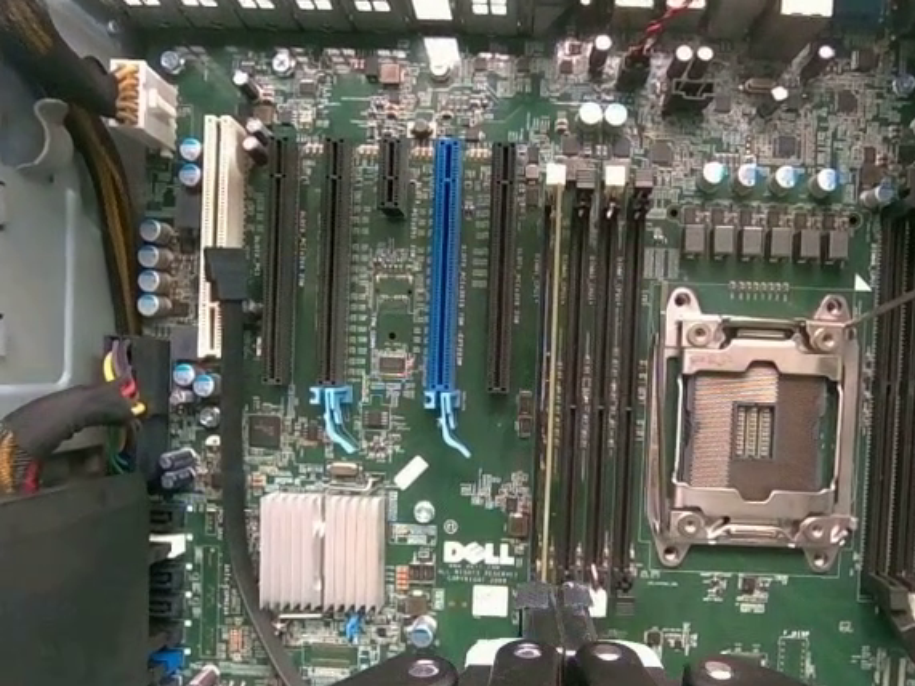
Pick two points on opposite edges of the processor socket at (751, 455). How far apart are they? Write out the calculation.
Actual span ≈ 8.4 cm
Opposite edges: (748, 546), (758, 318)
Span in pixels = √((758 - 748)² + (546 - 318)²) = 228 px
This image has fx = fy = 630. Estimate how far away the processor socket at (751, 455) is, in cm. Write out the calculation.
Distance from the camera = focal length × actual span / span in pixels = 630 × 8.4 / 228 = 23.2 cm
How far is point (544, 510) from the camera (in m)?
0.233
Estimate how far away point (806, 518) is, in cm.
23.1
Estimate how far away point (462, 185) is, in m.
0.233
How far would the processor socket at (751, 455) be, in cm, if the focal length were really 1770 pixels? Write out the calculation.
Distance from the camera = focal length × actual span / span in pixels = 1770 × 8.4 / 228 = 65.2 cm
